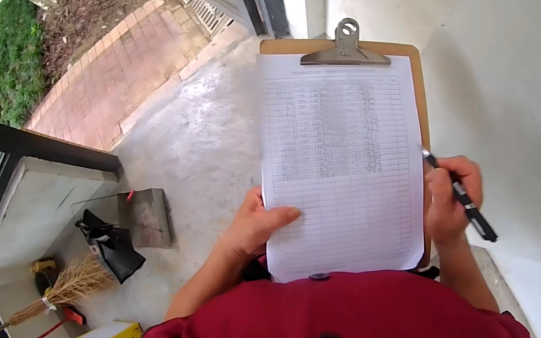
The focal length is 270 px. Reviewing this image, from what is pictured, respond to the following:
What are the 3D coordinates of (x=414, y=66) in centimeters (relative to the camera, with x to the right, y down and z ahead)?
(19.9, -14.2, 32.0)

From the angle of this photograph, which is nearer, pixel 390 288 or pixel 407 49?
pixel 390 288

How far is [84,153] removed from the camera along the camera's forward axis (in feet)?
4.474

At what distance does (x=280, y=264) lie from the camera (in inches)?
13.26

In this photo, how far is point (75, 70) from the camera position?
3.013 m

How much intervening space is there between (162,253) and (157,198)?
337 millimetres

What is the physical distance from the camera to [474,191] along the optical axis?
0.226 metres

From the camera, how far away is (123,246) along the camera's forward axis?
1.156 meters

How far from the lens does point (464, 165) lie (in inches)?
9.04

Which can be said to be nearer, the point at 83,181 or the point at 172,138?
the point at 83,181

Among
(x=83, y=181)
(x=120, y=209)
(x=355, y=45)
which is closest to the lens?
(x=355, y=45)

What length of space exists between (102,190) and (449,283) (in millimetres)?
1807

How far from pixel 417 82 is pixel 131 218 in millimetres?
1683

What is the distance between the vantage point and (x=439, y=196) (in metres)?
0.245

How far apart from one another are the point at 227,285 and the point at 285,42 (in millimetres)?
331

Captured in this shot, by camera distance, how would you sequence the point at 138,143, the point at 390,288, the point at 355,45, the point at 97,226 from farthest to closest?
the point at 138,143 > the point at 97,226 > the point at 355,45 > the point at 390,288

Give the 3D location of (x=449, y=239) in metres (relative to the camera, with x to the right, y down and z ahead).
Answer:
(0.206, 0.088, 0.261)

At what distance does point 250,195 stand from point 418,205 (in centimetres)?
22.2

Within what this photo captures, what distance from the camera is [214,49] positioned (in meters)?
1.987

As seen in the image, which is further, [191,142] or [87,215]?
[191,142]

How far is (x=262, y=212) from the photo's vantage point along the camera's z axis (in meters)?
0.321

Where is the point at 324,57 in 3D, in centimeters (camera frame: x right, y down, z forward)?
(6.7, -14.2, 32.1)

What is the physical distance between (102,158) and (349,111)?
1631 mm
